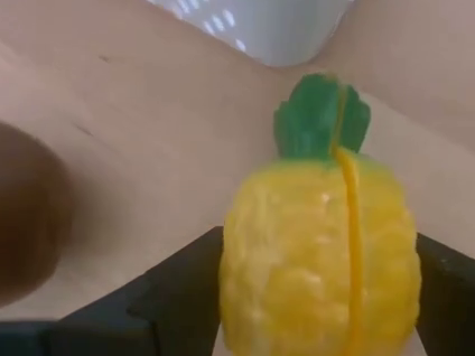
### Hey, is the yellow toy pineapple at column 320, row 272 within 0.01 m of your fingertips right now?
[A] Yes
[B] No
[B]

